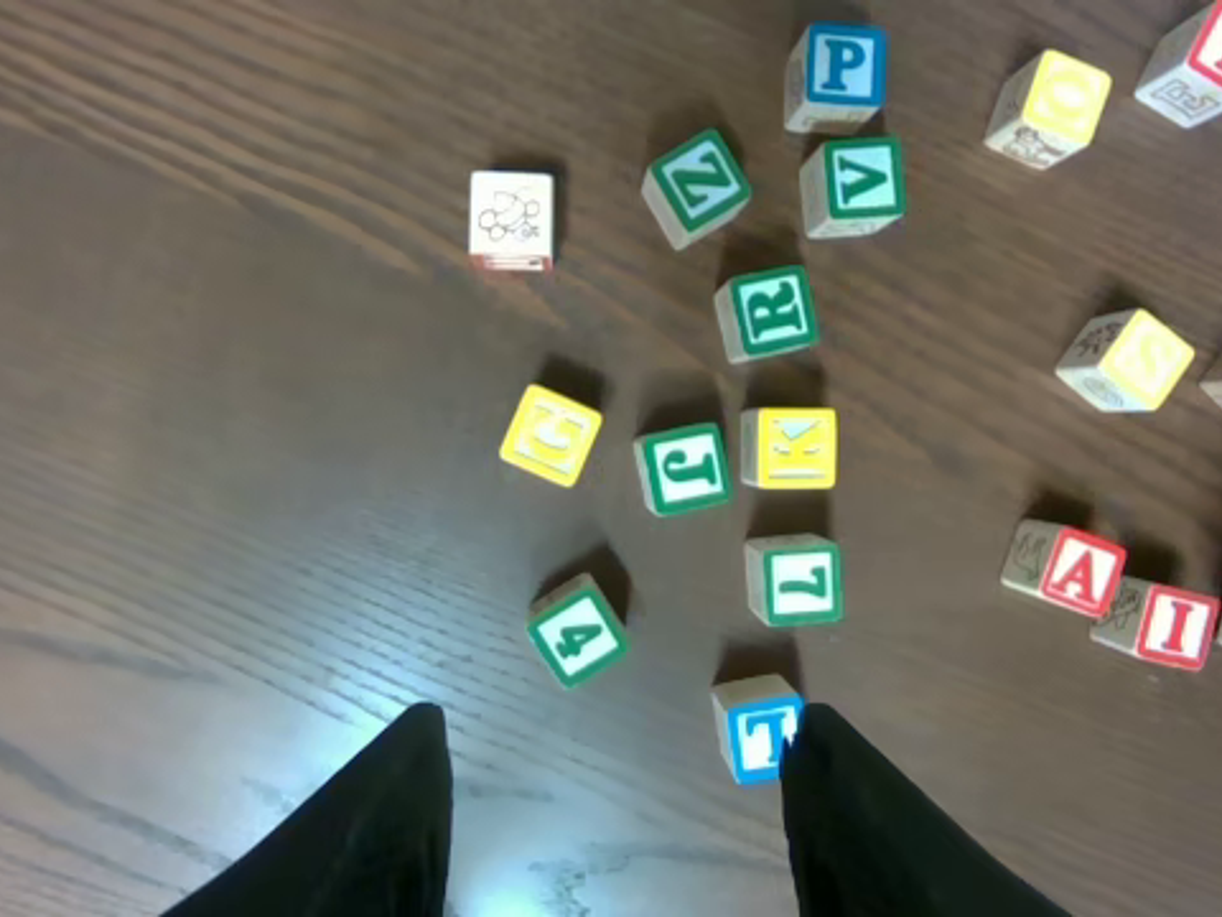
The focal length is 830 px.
> After the wrist spins the camera half a turn around its viewing axis, where would the red-edged block @ (1083, 569) be relative to the yellow block @ (546, 441): right or left?
left
> Which direction, as seen by the camera, would carry the red-edged block @ (1083, 569) toward the yellow block @ (546, 441) rather than away from it: left or right?
left
